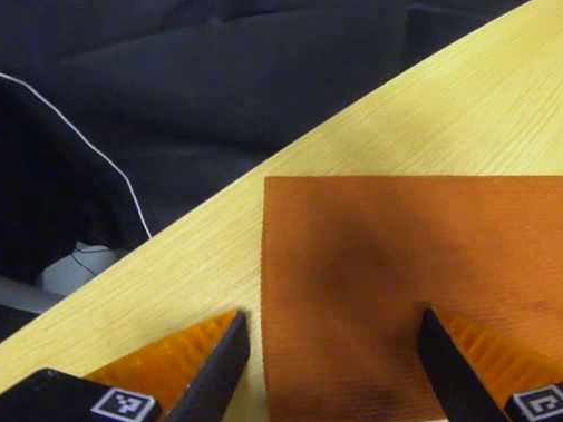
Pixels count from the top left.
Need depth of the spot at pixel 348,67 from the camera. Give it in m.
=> 0.512 m.
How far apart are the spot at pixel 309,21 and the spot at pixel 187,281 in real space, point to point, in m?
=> 0.442 m.
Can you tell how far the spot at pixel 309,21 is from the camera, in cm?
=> 43.3 cm.
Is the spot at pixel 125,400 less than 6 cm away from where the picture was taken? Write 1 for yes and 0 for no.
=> 0
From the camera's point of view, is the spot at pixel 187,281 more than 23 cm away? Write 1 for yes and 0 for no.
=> 0
